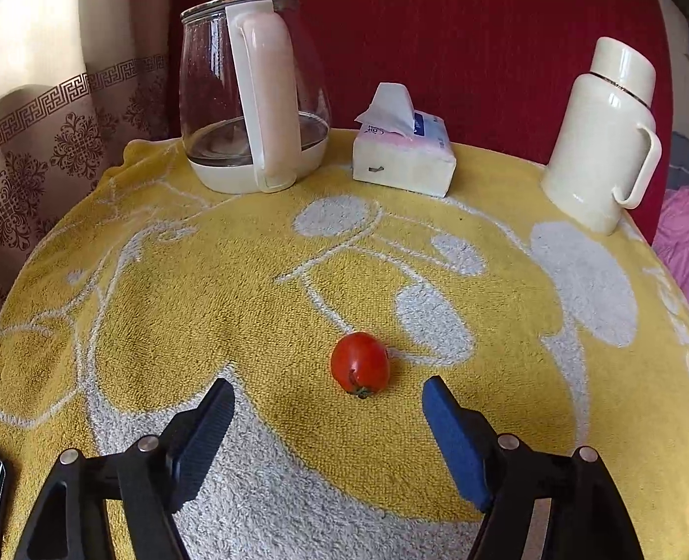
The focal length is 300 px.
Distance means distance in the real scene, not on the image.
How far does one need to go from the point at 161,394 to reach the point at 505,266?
0.237 m

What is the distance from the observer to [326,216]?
0.234m

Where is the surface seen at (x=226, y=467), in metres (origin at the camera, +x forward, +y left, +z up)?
(0.108, 0.052, -0.082)

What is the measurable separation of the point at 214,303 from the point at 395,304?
4.20 inches

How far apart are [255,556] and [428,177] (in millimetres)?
297

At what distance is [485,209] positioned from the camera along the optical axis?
26.5cm

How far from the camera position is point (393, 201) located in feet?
0.845

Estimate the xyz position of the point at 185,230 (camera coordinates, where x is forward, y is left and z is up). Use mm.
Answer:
(214, 125, 41)

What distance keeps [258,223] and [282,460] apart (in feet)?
0.553

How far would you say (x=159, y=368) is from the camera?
0.137m

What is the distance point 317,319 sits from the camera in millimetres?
167

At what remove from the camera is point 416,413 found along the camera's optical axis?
134mm

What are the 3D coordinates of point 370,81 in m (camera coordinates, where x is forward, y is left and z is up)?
(0.667, -0.073, 0.516)

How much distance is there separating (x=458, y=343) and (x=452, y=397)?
72 mm

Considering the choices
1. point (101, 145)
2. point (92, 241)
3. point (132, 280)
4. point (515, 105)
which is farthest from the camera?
point (515, 105)

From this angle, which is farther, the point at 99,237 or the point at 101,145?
the point at 101,145

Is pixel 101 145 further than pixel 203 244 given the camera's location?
Yes

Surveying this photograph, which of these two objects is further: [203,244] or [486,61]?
[486,61]

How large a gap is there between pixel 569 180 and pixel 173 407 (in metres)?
0.431

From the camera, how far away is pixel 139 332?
148 mm

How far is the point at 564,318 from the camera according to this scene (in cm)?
17.7

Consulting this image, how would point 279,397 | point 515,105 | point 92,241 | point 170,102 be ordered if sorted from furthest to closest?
point 170,102 → point 515,105 → point 92,241 → point 279,397

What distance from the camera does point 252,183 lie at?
0.828 feet
